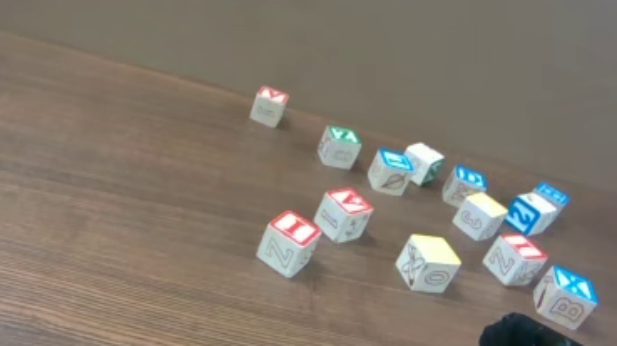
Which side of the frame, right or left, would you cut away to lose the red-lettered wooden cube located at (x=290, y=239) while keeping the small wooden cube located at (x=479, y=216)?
left
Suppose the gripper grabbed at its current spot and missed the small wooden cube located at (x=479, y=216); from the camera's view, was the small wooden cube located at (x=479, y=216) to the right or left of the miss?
right
